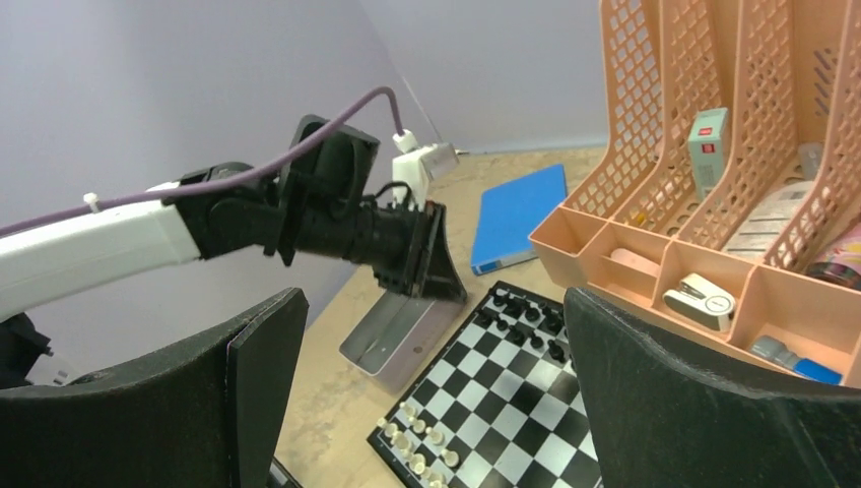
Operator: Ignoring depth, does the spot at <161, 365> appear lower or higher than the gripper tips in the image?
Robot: The spot at <161, 365> is lower in the image.
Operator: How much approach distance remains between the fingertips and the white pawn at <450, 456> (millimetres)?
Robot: 43 mm in the pointing direction.
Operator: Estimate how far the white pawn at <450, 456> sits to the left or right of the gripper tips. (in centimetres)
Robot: That's 1.4 cm to the right.
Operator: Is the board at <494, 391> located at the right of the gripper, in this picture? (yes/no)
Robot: yes
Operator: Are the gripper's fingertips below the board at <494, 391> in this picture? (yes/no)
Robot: No.
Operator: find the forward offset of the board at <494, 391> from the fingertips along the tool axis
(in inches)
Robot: 4.4 in along the approach axis.
